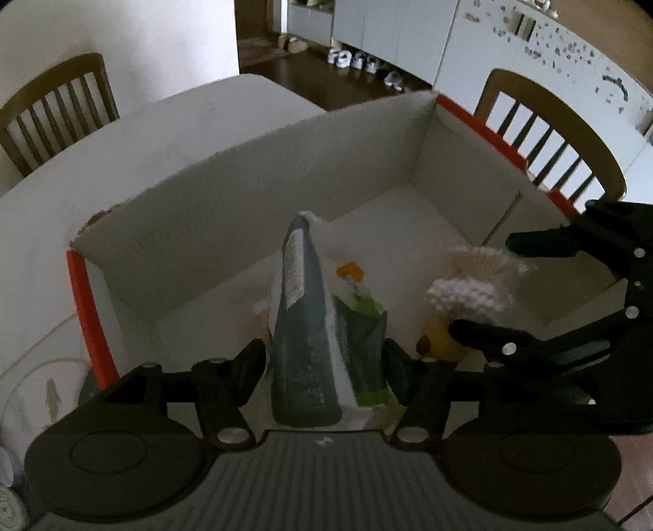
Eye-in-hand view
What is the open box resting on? A white table
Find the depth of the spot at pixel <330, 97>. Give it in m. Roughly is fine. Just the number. 1.74
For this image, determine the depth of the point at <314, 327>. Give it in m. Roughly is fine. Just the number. 0.12
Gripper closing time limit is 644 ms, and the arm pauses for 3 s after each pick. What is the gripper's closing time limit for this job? 644 ms
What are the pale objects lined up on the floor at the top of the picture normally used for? Wearing on the feet
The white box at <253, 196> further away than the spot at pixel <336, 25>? No
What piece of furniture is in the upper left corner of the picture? A wooden chair
